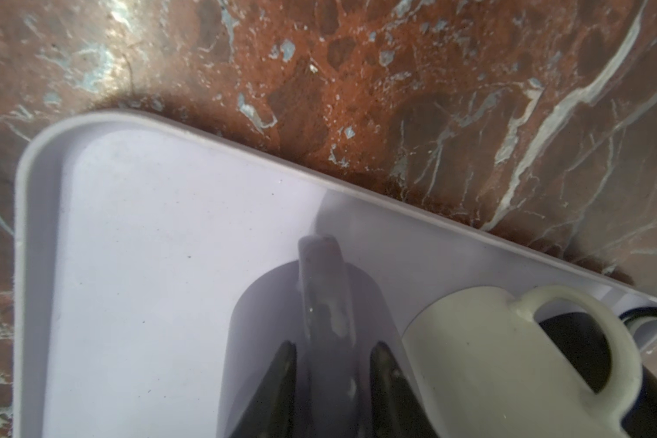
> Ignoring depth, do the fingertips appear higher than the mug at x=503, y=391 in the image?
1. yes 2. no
1
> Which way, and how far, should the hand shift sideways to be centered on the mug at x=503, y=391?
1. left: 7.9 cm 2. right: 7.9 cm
2
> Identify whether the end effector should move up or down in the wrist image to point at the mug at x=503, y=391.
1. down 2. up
1
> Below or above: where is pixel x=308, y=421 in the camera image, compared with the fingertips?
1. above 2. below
2
